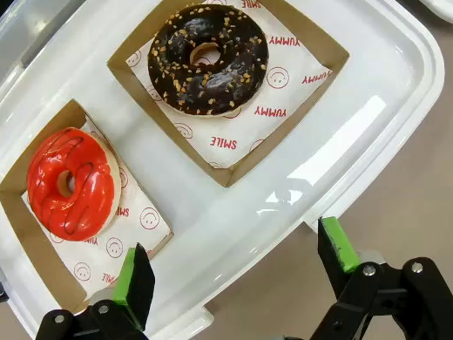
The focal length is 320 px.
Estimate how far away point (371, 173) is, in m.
0.20
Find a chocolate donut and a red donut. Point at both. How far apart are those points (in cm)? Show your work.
Chocolate donut: at (212, 89), depth ≈ 22.2 cm
Red donut: at (75, 215), depth ≈ 23.7 cm
Gap across the image ≈ 14.7 cm
Depth gap = 23.7 − 22.2 = 1.5 cm
Total distance = √(gap across the image² + depth gap²) = √(14.7² + 1.5²) = 14.8 cm
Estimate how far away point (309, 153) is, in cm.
23.2
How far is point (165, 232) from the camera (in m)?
0.25
